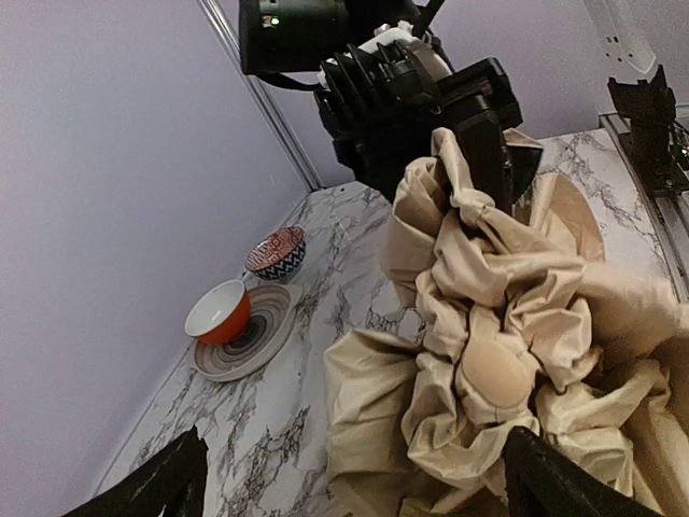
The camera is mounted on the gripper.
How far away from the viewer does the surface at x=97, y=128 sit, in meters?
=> 0.507 m.
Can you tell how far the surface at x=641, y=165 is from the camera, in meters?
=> 0.402 m.
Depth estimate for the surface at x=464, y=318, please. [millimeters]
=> 150 mm.
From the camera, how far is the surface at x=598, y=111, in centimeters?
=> 56.9 cm.
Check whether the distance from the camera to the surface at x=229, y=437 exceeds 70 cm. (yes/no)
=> No.
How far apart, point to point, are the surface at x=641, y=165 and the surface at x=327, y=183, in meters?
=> 0.762 m.
